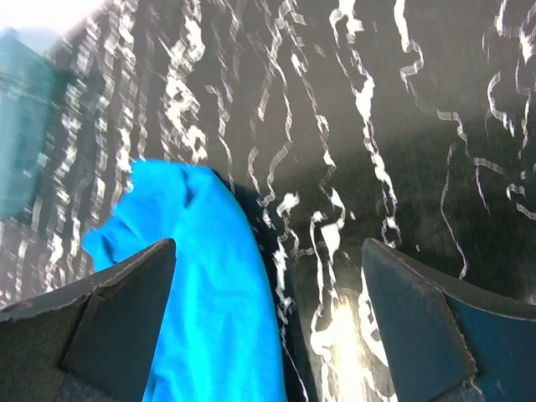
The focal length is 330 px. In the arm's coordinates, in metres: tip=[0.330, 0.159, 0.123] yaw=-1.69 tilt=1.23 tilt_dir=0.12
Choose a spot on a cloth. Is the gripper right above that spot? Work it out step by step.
Cloth: pixel (210, 293)
Spot straight below the gripper: (355, 266)
Gap right in the image ≈ -0.105 m
Gap up in the image ≈ -0.017 m
Image right, in the arm's axes = (cos(yaw), sin(yaw)) = (cos(-1.69), sin(-1.69)) = (-0.119, -0.993)
Image up, in the arm's axes = (-sin(yaw), cos(yaw)) = (0.993, -0.119)
Move = gap right × image right + gap up × image up = -0.105 × (-0.119, -0.993) + (-0.017) × (0.993, -0.119) = (-0.004, 0.106) m
Target = tip + move = (0.330, 0.159) + (-0.004, 0.106) = (0.326, 0.265) m
Distance to move = √((-0.004)² + 0.106²) = 0.106 m
Lined up (within 0.02 m)? 0.106 ≥ 0.02, so no
